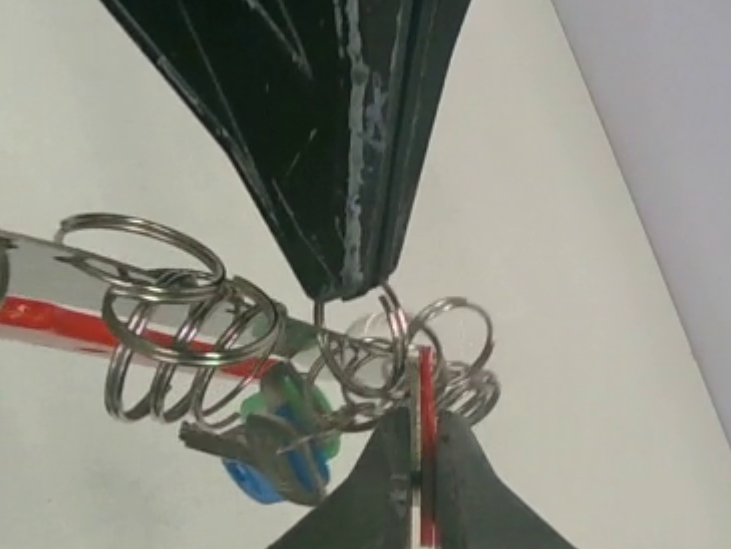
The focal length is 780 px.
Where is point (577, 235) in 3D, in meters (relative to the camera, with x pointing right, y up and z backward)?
(0.191, 0.035, -0.691)

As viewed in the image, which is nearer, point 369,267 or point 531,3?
point 369,267

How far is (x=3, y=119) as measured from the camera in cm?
43.1

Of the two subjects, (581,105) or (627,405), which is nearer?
(627,405)

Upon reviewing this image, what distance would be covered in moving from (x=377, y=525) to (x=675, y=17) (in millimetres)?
708

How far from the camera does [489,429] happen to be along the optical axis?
0.561 metres

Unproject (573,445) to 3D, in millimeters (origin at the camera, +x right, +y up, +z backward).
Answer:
(167, -137, -607)

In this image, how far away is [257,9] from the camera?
0.386 feet

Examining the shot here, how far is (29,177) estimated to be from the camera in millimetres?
430

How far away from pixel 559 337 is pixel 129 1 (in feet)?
1.821

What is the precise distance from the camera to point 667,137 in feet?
2.362

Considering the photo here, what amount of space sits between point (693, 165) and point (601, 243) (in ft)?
0.371

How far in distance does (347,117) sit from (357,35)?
12mm

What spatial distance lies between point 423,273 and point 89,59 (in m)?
0.254

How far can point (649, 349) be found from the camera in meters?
0.705

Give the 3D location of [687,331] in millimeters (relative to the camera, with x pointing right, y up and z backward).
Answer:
(320, -56, -749)

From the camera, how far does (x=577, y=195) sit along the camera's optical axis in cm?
70.8

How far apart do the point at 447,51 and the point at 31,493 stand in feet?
1.122

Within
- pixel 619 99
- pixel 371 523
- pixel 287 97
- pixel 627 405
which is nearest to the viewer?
pixel 371 523

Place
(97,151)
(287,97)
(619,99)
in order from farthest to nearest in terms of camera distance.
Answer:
(619,99) > (97,151) > (287,97)

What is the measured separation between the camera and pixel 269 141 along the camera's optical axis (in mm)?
127

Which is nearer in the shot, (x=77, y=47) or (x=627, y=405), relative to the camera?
(x=77, y=47)

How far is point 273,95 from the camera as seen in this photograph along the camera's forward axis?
4.82 inches
